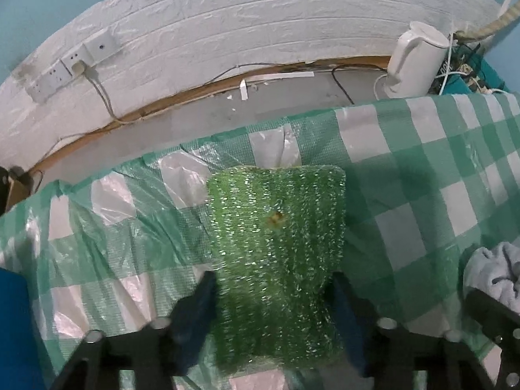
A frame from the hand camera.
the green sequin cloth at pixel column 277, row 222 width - 6 centimeters
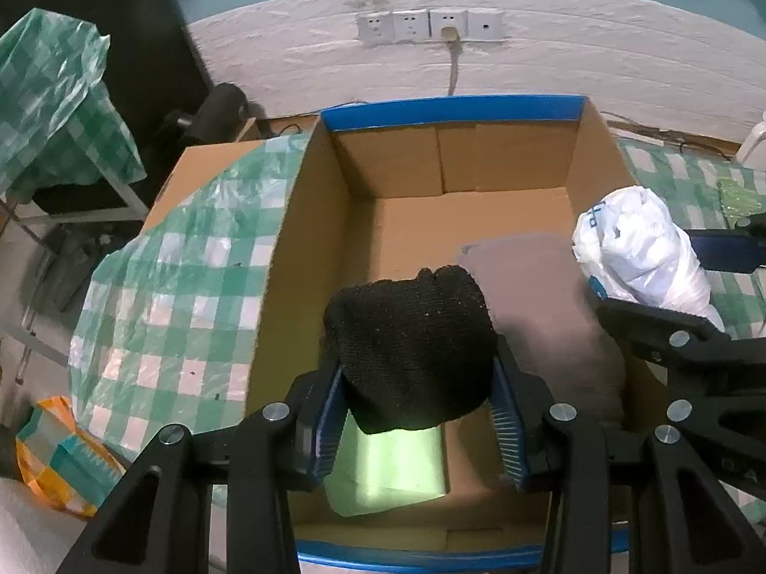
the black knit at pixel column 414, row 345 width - 5 centimeters
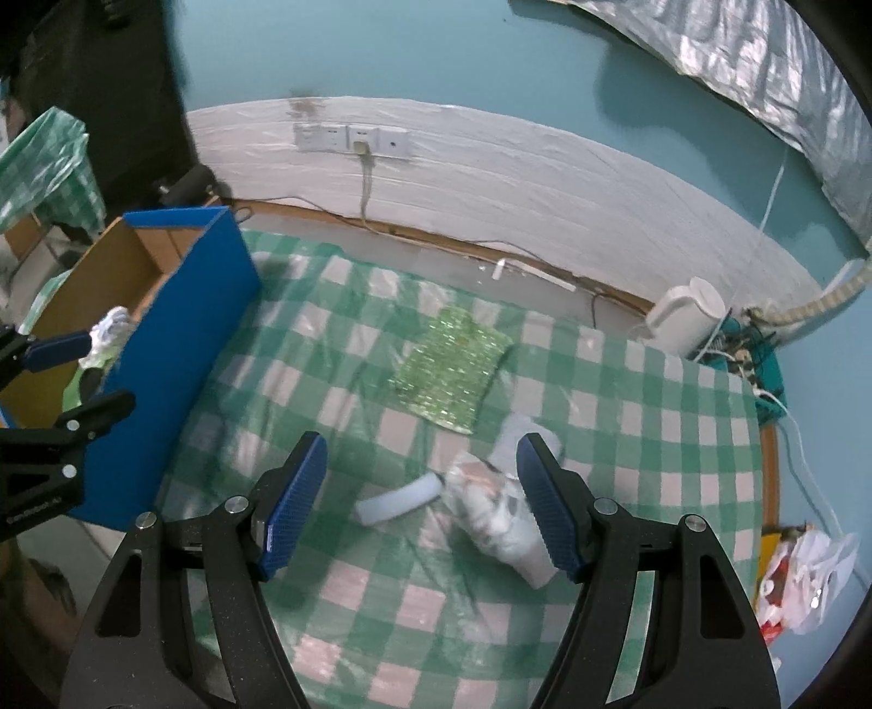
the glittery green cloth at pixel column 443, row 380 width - 7 centimeters
